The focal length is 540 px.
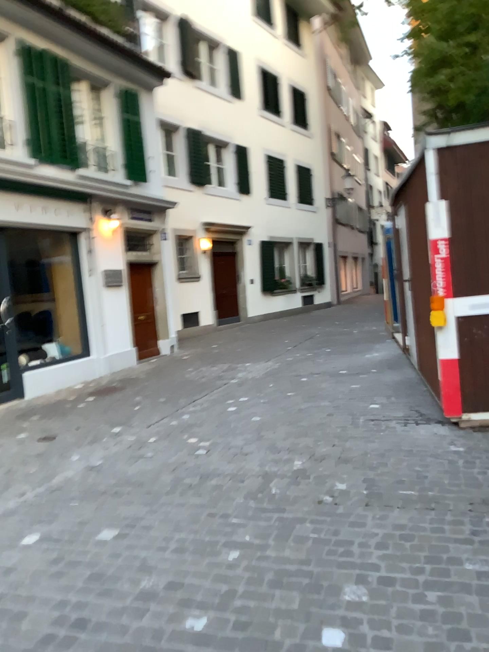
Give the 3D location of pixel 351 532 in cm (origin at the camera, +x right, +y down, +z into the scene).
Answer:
(58, 114, 288)

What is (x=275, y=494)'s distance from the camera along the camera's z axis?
11.5 feet

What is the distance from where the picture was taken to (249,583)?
251 cm

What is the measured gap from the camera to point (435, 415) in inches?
190

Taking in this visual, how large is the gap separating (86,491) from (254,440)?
148 centimetres

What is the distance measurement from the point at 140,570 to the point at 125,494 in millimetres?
1088

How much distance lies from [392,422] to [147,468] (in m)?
2.14

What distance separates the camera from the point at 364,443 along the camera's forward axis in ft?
14.1

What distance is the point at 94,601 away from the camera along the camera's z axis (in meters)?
2.51

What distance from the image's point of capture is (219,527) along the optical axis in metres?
3.12

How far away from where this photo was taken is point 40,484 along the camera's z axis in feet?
13.7

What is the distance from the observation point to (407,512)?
3045 mm

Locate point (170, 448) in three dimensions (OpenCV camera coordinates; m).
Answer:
(-0.63, 1.13, 4.72)

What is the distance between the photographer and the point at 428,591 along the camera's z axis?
2.29 metres

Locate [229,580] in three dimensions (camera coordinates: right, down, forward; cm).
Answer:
(-7, 124, 255)
